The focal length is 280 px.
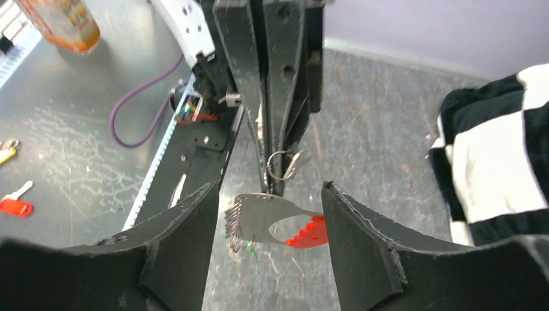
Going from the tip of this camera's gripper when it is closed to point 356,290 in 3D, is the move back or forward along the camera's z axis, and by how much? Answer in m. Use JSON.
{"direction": "back", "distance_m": 0.060}

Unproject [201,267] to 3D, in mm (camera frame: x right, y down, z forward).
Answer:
(-29, 44, 112)

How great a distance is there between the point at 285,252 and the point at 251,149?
19.3 centimetres

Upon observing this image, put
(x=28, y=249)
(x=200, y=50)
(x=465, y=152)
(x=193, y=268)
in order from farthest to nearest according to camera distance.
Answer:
1. (x=465, y=152)
2. (x=200, y=50)
3. (x=193, y=268)
4. (x=28, y=249)

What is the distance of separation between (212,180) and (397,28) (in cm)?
56.0

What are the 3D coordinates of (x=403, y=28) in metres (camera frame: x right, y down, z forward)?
(0.310, -0.304, 0.662)

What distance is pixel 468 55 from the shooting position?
0.685 meters

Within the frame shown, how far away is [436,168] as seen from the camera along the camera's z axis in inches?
21.15

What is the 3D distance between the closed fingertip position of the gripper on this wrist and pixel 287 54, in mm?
78

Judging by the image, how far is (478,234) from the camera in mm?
457

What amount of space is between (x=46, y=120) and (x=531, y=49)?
1034 millimetres

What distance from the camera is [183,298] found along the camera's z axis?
0.297 feet

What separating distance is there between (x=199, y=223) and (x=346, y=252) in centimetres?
5.6

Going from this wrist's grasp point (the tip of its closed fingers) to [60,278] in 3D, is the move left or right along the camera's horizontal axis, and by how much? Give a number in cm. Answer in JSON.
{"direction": "left", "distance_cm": 3.1}

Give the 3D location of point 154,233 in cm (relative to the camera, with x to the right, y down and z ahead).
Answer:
(-3.4, 2.2, 8.0)

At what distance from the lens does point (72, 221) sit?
0.448 meters

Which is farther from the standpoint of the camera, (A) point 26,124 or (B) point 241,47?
(A) point 26,124

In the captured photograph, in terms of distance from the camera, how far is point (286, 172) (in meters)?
0.182

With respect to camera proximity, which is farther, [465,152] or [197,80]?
[465,152]

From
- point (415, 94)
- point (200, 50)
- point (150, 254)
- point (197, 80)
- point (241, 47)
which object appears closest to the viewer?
point (150, 254)

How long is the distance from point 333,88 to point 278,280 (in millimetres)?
400

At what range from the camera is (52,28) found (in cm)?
52.0

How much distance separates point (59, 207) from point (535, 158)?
729mm

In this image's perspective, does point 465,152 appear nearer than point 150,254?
No

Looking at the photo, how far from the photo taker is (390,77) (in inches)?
24.95

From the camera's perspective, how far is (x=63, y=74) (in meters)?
0.561

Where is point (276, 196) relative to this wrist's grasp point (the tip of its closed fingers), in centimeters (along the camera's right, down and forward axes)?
(0.4, 0.9, 3.2)
